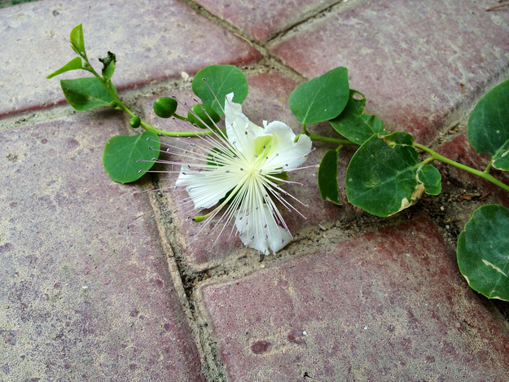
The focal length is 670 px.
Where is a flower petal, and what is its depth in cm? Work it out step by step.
Position in the image: (205, 186)
Opposite edges: (175, 182), (233, 187)
Apparent span = √((233 − 175)² + (187 − 182)²) = 58 px
True span ≈ 2.4 cm
Depth = focal length × true span ÷ apparent span = 670 × 2.4 ÷ 58 = 27.7 cm
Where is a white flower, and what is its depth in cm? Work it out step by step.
Position in the image: (243, 177)
Opposite edges: (231, 93), (251, 246)
Apparent span = √((251 − 231)² + (246 − 93)²) = 154 px
True span ≈ 6.3 cm
Depth = focal length × true span ÷ apparent span = 670 × 6.3 ÷ 154 = 27.4 cm
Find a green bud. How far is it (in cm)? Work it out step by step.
Position in the image: (203, 116)
Opposite edges: (187, 112), (219, 120)
Apparent span = √((219 − 187)² + (120 − 112)²) = 33 px
True span ≈ 1.4 cm
Depth = focal length × true span ÷ apparent span = 670 × 1.4 ÷ 33 = 28.4 cm
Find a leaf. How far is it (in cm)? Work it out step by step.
Position in the image: (388, 175)
Opposite edges: (346, 182), (436, 169)
Apparent span = √((436 − 346)² + (182 − 169)²) = 91 px
True span ≈ 3.6 cm
Depth = focal length × true span ÷ apparent span = 670 × 3.6 ÷ 91 = 26.5 cm
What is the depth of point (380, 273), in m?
0.270
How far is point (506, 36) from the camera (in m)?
0.336
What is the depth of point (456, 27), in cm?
33.9
